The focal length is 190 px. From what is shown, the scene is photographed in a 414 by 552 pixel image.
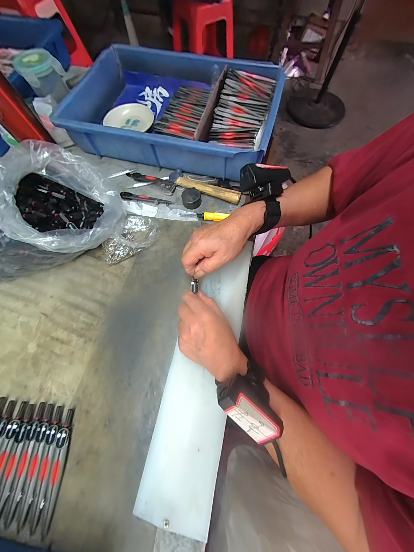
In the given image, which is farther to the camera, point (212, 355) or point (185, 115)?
point (185, 115)

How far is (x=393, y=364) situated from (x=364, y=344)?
21 millimetres

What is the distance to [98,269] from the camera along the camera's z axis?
0.347 meters

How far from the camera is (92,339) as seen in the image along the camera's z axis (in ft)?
1.013

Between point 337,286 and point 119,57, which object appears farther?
point 119,57

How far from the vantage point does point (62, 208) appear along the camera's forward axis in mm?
352

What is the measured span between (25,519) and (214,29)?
2305mm

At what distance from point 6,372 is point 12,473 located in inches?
5.16

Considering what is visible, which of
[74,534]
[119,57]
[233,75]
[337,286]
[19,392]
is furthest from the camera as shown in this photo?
[119,57]

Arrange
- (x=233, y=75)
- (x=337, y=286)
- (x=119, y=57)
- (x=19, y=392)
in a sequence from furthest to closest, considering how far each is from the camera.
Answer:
1. (x=119, y=57)
2. (x=233, y=75)
3. (x=19, y=392)
4. (x=337, y=286)

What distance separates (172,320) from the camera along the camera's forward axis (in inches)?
12.36

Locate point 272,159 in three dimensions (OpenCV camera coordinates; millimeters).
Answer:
(449, -800, 1296)

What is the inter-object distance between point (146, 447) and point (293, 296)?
0.926ft

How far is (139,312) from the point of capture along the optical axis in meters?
0.321

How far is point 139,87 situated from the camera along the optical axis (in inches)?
20.98

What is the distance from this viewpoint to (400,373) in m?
0.134

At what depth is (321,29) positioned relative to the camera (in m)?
1.517

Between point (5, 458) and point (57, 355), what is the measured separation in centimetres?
12.7

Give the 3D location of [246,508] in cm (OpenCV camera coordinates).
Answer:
(4.5, 26.7, 21.8)

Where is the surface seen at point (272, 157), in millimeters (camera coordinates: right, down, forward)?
(448, -814, 1298)

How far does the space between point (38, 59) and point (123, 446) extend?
0.752m

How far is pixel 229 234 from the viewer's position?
9.85 inches

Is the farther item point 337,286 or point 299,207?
point 299,207
